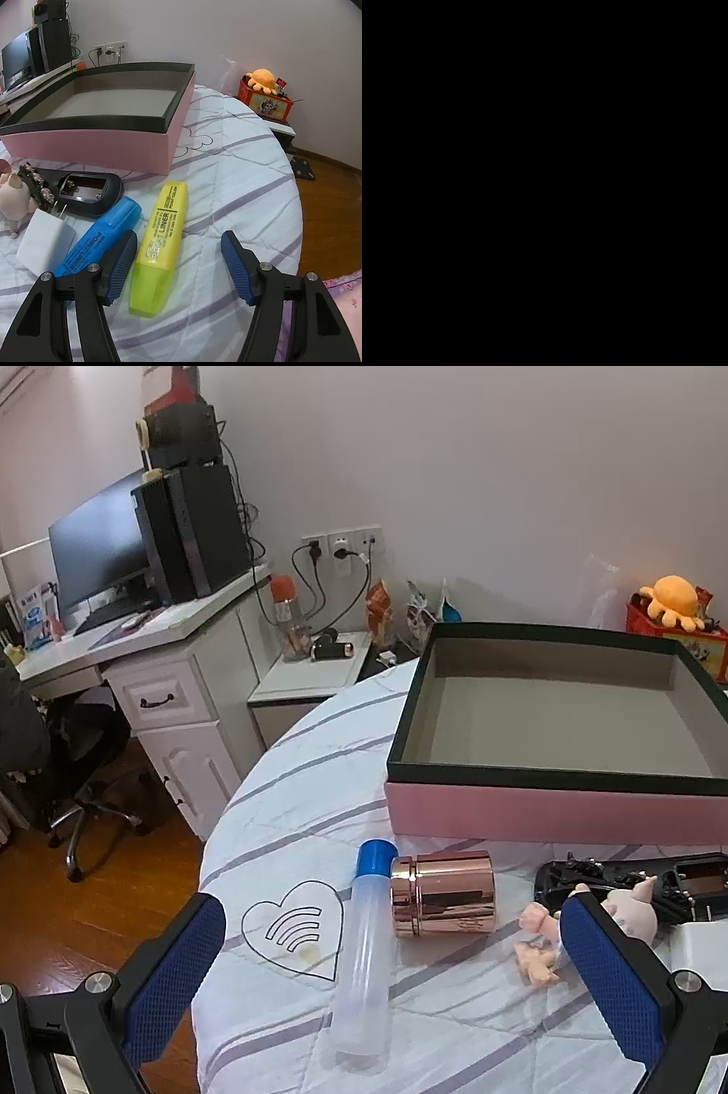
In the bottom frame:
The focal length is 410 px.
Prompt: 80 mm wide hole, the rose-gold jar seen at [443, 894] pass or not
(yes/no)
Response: Yes.

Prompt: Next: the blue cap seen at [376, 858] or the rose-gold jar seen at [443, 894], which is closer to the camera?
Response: The rose-gold jar.

